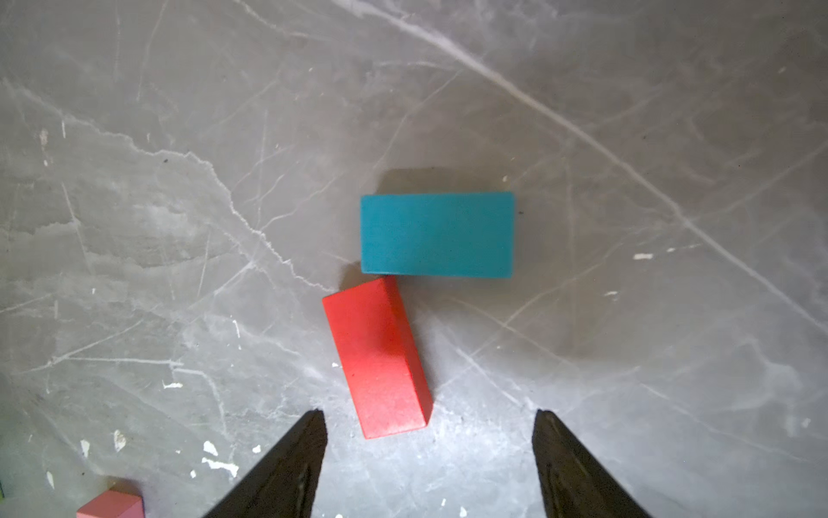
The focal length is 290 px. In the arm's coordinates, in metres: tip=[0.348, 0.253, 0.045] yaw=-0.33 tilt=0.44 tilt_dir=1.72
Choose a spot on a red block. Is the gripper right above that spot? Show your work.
Red block: at (379, 358)
Going straight down, the gripper lands at: (442, 374)
Offset right in the image ≈ -0.023 m
Offset up in the image ≈ 0.011 m
Image right, in the arm's axes = (cos(yaw), sin(yaw)) = (cos(-0.33), sin(-0.33)) = (0.946, -0.324)
Image up, in the arm's axes = (-sin(yaw), cos(yaw)) = (0.324, 0.946)
Move = offset right × image right + offset up × image up = -0.023 × (0.946, -0.324) + 0.011 × (0.324, 0.946) = (-0.018, 0.018) m
Goal = tip + move = (0.348, 0.253) + (-0.018, 0.018) = (0.330, 0.271) m
Length of the move = √((-0.018)² + 0.018²) = 0.025 m
Lined up (within 0.02 m)? 0.025 ≥ 0.02, so no
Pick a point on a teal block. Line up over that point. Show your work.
Teal block: at (437, 232)
Going straight down, the gripper lands at: (442, 374)
Offset right in the image ≈ 0.001 m
Offset up in the image ≈ 0.059 m
Image right, in the arm's axes = (cos(yaw), sin(yaw)) = (cos(-0.33), sin(-0.33)) = (0.946, -0.324)
Image up, in the arm's axes = (-sin(yaw), cos(yaw)) = (0.324, 0.946)
Move = offset right × image right + offset up × image up = 0.001 × (0.946, -0.324) + 0.059 × (0.324, 0.946) = (0.020, 0.055) m
Goal = tip + move = (0.348, 0.253) + (0.020, 0.055) = (0.368, 0.308) m
Length of the move = √(0.020² + 0.055²) = 0.059 m
Lined up before the move (within 0.02 m)? 0.059 ≥ 0.02, so no
